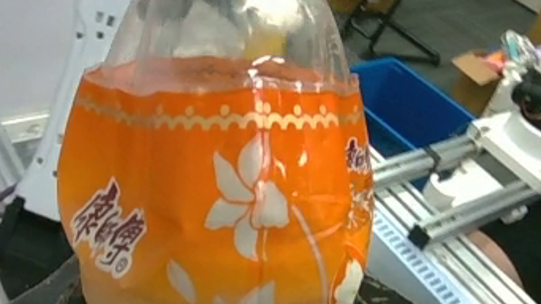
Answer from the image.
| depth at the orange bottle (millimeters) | 83 |
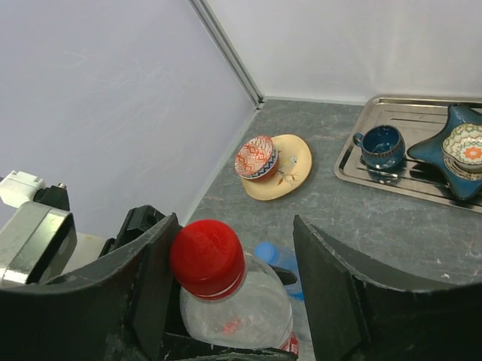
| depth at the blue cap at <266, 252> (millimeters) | 419 |
